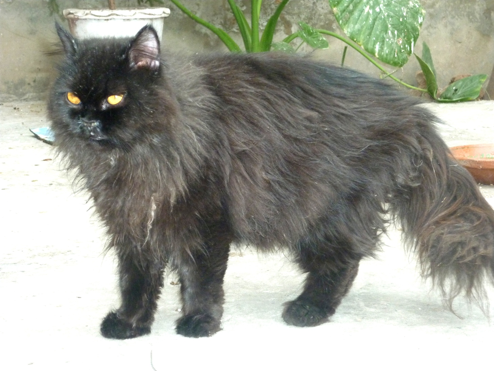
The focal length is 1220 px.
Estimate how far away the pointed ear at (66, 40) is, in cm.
127.5
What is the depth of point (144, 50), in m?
1.240
